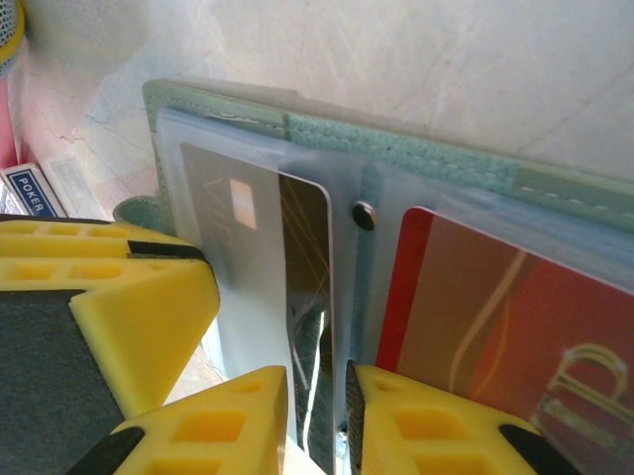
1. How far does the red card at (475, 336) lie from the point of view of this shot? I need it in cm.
6.7cm.
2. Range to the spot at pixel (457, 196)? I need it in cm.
I'd say 6.1cm.
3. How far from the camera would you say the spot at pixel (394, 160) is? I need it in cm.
It's roughly 6.8cm from the lens.
